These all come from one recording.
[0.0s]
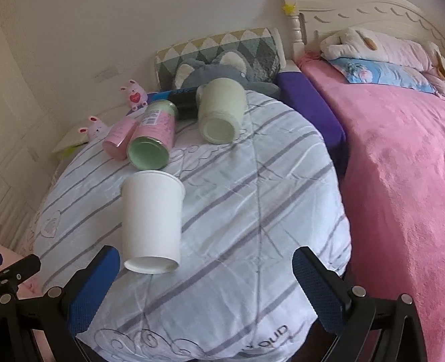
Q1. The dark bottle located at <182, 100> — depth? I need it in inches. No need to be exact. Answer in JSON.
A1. {"result_in": 15}

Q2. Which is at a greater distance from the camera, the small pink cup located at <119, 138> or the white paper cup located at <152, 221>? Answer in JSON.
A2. {"result": "small pink cup"}

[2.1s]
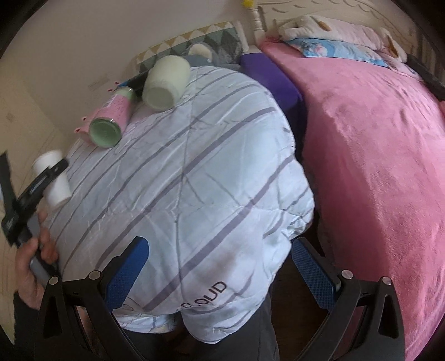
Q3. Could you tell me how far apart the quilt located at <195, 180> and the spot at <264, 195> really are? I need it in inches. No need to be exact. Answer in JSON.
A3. {"result_in": 3}

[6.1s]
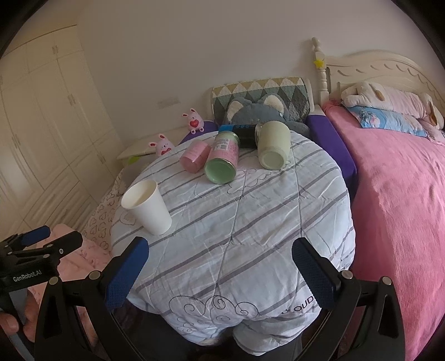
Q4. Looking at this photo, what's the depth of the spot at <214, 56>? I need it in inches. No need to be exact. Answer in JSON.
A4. {"result_in": 40}

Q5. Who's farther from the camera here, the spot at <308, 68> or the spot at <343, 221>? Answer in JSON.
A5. {"result": "spot at <308, 68>"}

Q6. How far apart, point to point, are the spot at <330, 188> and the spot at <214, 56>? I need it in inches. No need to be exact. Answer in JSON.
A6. {"result_in": 50}

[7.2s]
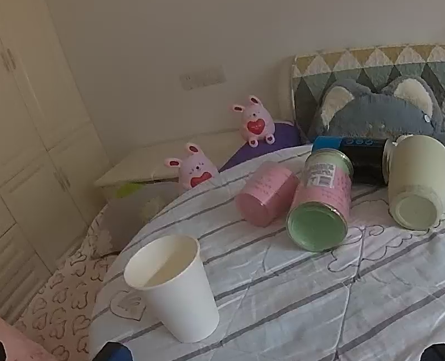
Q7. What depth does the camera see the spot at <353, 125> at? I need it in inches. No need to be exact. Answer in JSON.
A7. {"result_in": 39}

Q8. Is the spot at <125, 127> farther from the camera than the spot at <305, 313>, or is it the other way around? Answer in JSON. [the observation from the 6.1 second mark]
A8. {"result": "spot at <125, 127>"}

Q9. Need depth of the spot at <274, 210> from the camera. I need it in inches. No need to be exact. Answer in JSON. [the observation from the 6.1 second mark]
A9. {"result_in": 11}

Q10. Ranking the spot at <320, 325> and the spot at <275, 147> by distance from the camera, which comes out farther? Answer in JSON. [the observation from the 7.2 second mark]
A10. {"result": "spot at <275, 147>"}

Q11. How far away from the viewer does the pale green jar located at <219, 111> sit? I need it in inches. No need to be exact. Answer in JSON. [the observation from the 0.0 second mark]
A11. {"result_in": 11}

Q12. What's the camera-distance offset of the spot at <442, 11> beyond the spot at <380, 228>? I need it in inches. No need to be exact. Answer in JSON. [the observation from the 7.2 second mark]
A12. {"result_in": 23}

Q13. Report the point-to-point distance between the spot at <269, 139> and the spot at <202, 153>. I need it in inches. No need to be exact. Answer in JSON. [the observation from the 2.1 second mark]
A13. {"result_in": 3}

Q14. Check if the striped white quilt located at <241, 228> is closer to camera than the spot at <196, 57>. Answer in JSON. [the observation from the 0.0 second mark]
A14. {"result": true}

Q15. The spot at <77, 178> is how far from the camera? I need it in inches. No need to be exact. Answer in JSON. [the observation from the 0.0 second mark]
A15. {"result_in": 14}

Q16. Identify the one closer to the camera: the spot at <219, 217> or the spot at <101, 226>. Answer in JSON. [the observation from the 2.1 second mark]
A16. {"result": "spot at <219, 217>"}

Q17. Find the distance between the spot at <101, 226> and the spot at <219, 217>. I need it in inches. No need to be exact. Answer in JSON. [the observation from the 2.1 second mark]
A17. {"result_in": 6}

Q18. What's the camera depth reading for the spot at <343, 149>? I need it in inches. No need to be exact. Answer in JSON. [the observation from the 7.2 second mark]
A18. {"result_in": 18}

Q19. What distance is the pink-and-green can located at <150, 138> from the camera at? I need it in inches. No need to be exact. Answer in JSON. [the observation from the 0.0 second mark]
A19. {"result_in": 11}

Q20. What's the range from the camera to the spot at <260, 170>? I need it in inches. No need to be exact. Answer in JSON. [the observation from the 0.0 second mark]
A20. {"result_in": 10}

